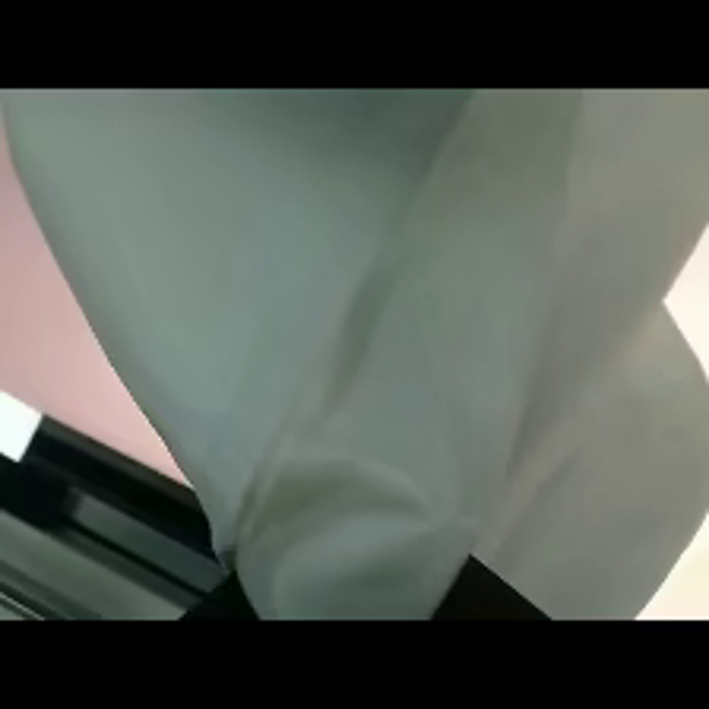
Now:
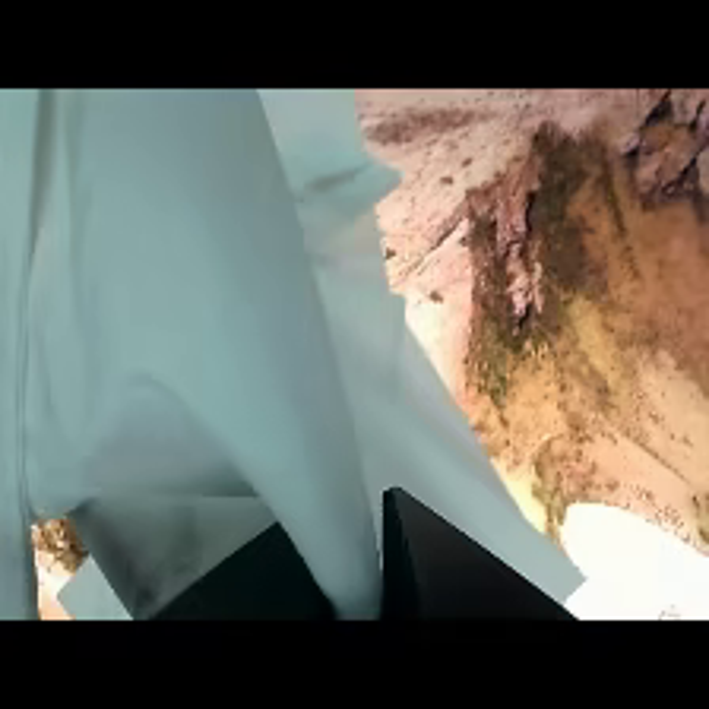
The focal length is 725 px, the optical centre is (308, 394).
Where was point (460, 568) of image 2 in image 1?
on the gripper
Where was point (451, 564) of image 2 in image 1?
on the gripper
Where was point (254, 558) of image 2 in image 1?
on the gripper
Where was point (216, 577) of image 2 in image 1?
on the gripper
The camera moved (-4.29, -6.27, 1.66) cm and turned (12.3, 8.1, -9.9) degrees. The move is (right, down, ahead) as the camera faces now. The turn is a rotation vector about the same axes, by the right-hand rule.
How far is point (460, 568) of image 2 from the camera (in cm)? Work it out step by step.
In image 1: it moves with the camera, so can't triangulate
Depth: about 11.9 cm
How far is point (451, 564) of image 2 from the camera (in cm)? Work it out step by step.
In image 1: it moves with the camera, so can't triangulate
Depth: about 12.0 cm
